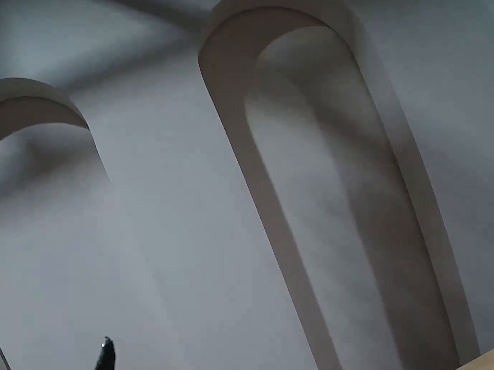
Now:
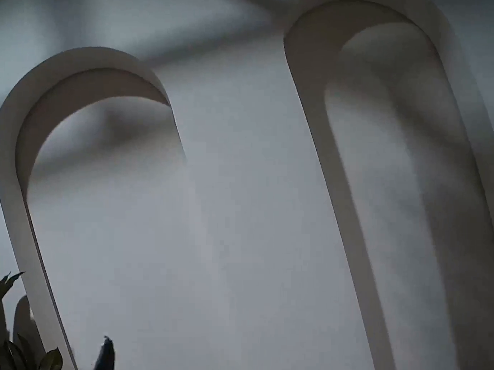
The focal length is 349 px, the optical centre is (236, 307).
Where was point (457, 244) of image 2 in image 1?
[384, 240]
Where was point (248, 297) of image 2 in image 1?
[189, 315]
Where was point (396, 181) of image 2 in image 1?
[320, 186]
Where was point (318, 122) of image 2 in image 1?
[241, 134]
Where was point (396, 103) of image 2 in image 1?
[315, 109]
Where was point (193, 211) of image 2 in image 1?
[125, 233]
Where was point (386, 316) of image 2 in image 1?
[325, 315]
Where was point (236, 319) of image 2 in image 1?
[179, 337]
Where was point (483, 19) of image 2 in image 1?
[396, 15]
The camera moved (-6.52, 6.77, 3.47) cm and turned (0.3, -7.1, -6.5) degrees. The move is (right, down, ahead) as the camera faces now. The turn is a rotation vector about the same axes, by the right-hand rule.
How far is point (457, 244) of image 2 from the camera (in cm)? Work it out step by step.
Same point in image 1: (384, 240)
Lens distortion: too large to triangulate
Depth by eye: about 154.5 cm
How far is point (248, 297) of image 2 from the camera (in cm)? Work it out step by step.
Same point in image 1: (189, 315)
Lens distortion: small
Without the rotation = (189, 315) rotated by (-0.3, 7.1, 6.5) degrees = (232, 314)
Shift in y = 314 - 297 = 17 px
Pixels from centre = 314 - 307 = 7 px
Depth = (focal length * move down - pixels from centre * move ahead) / shift = (349 * 6.77 - 7 * 3.47) / 17 = (2362.73 - 24.29) / 17 = 2338.44 / 17 = 137.6 cm
